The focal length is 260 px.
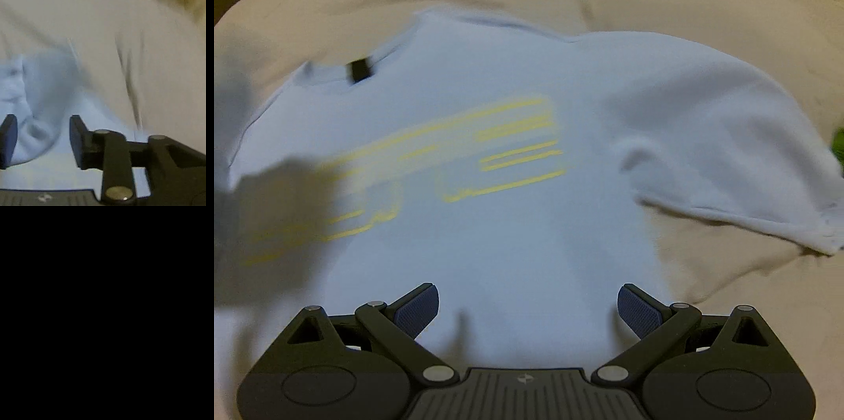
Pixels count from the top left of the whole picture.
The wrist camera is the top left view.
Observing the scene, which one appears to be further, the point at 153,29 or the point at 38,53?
the point at 153,29

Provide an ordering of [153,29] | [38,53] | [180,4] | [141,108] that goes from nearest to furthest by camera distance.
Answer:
1. [38,53]
2. [141,108]
3. [153,29]
4. [180,4]

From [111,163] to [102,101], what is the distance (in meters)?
0.424

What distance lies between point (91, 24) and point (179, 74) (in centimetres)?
30.1

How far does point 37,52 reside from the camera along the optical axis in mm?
455

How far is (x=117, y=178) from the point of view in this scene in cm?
7.7

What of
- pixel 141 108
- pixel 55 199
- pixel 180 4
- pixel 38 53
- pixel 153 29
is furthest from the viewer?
pixel 180 4

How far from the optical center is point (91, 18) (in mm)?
692

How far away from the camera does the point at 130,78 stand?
0.633 meters

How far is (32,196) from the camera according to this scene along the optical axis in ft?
0.213

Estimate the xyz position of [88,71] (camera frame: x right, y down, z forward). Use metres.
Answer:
(-0.030, -0.064, 0.530)

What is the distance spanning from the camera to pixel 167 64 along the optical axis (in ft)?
2.480

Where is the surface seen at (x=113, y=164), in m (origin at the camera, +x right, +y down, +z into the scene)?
(0.004, 0.021, 0.086)

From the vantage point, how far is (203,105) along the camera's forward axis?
726mm

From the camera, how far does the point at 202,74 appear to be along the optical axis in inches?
33.46

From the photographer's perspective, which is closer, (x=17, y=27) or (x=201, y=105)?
(x=17, y=27)

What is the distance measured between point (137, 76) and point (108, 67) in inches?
3.64

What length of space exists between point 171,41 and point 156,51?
0.454 feet

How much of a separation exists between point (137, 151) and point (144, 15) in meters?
0.866

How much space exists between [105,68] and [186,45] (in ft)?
1.555

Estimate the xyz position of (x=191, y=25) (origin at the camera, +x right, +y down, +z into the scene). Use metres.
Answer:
(0.465, -0.370, 1.226)

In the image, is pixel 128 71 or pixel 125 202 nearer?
pixel 125 202

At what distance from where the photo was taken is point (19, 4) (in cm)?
50.0
